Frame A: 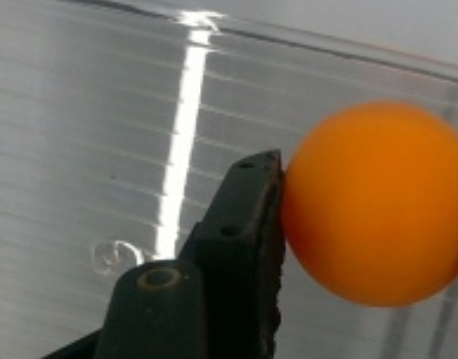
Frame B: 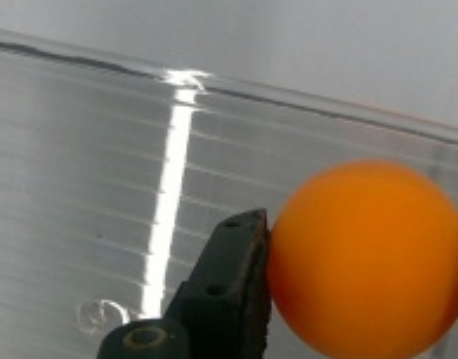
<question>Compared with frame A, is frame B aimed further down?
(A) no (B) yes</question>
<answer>A</answer>
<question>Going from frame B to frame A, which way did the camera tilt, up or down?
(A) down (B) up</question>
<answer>A</answer>
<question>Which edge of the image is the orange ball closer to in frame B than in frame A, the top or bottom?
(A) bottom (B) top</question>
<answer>A</answer>
